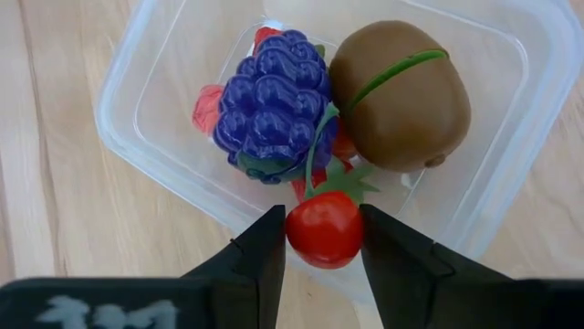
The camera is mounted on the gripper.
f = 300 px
As the camera sees it, how much left or right, up or down, and forward or back does the green stem at (426,55) need to travel to get to the small round red toy fruit at (323,222)? Roughly is fine.
=> Left by 0.04 m, down by 0.06 m, back by 0.02 m
Would you say the small round red toy fruit at (323,222) is narrower than 0.01 m? (yes/no)
=> No
